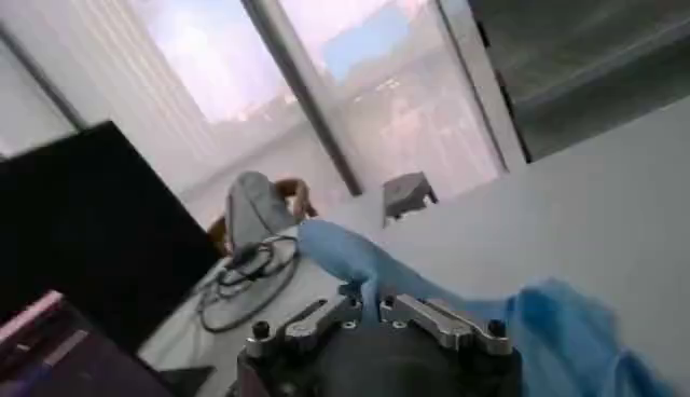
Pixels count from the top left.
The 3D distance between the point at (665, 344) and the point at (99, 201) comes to 0.73 metres.
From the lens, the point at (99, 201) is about 0.58 metres away.
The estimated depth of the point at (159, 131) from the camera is 1.91 metres.
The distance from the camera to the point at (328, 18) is 1.54 metres.
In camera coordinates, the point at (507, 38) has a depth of 1.31 metres.
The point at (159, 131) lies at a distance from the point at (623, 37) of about 2.03 metres.
